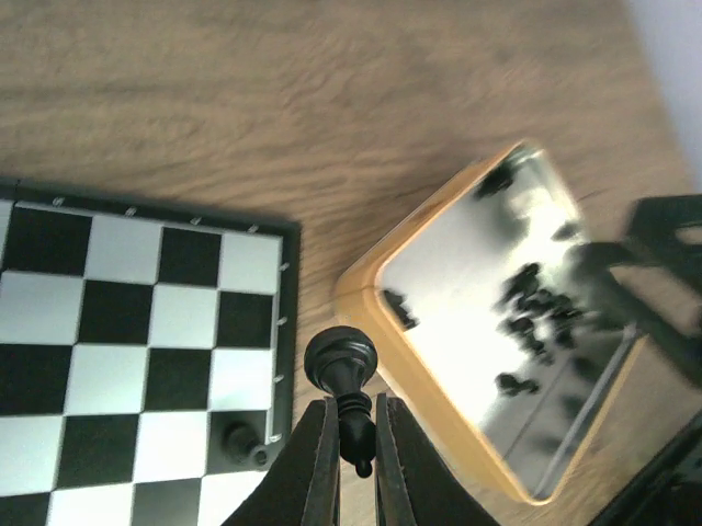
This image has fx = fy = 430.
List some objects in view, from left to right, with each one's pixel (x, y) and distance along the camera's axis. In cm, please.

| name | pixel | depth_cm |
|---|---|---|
| black and white chessboard | [147, 350] | 21.2 |
| wooden box | [428, 295] | 30.9 |

